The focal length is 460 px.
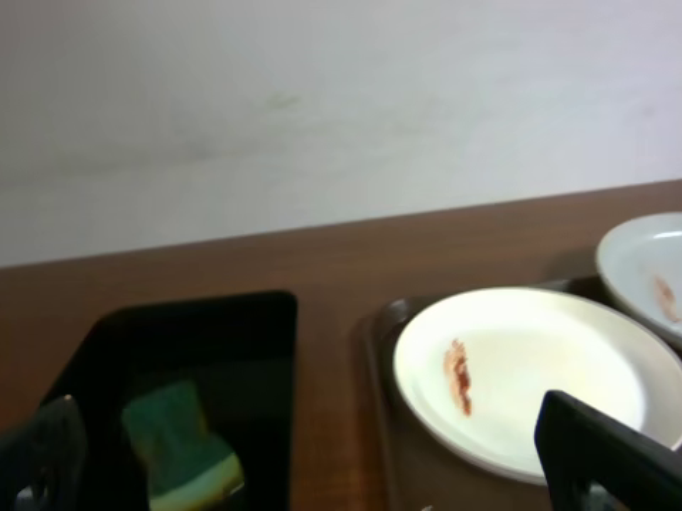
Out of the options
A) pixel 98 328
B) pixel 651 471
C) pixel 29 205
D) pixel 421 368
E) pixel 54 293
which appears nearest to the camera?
pixel 651 471

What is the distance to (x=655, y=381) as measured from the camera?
1.052 ft

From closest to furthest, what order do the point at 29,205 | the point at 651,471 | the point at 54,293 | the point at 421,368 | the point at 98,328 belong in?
1. the point at 651,471
2. the point at 421,368
3. the point at 98,328
4. the point at 54,293
5. the point at 29,205

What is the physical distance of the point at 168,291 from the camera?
1.723 feet

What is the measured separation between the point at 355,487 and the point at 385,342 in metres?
0.138

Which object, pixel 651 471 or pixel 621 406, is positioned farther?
pixel 621 406

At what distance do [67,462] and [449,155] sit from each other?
58.0cm

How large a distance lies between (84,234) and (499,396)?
1.877ft

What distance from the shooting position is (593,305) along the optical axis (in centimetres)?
38.1

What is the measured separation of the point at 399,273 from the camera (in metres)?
0.507

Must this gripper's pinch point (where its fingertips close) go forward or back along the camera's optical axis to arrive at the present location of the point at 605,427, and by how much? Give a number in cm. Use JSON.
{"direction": "back", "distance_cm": 1.8}

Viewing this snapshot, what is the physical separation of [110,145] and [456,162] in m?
0.449

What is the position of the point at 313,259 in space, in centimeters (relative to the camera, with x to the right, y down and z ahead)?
(-3.4, 0.4, 55.6)

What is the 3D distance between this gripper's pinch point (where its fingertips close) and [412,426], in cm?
24.8

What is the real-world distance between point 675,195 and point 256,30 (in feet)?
1.808

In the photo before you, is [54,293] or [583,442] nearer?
[583,442]

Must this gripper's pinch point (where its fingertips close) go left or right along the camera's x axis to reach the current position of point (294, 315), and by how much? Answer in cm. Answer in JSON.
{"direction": "left", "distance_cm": 3.5}

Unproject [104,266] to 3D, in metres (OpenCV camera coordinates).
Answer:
(-0.321, 0.015, 0.607)

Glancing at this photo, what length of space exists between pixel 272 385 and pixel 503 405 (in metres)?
0.175

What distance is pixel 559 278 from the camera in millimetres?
463

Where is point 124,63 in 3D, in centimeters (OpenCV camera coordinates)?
(-25.9, -23.0, 53.3)

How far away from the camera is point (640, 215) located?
56.1cm

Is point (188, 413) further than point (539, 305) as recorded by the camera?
No

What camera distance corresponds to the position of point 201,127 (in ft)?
1.873

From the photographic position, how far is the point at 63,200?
60.4 centimetres

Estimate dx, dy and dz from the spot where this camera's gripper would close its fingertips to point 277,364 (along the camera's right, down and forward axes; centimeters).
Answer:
(-4.8, 5.9, 29.9)

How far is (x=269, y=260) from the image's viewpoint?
565 millimetres
